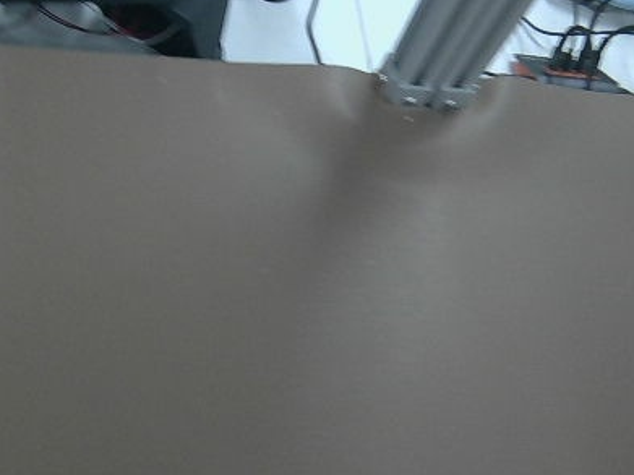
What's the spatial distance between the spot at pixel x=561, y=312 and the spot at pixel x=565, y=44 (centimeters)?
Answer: It comes to 31.6 cm.
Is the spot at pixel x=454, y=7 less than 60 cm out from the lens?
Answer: Yes.
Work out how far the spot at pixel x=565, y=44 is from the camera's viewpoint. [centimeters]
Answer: The camera is 72.4 cm from the spot at pixel x=565, y=44.
